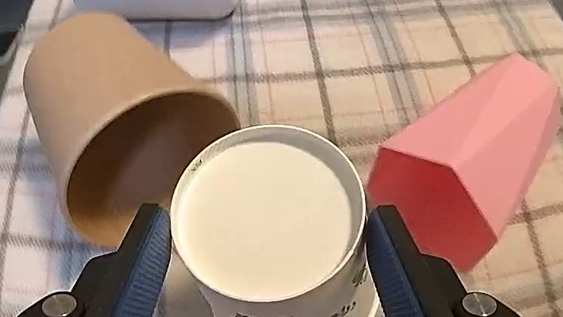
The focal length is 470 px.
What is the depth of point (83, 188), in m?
0.212
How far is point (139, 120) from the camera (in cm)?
25.8
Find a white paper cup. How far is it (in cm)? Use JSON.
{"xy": [277, 246], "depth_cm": 11.0}
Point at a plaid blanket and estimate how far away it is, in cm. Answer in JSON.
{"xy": [361, 2], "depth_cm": 30.7}
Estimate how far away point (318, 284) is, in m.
0.103
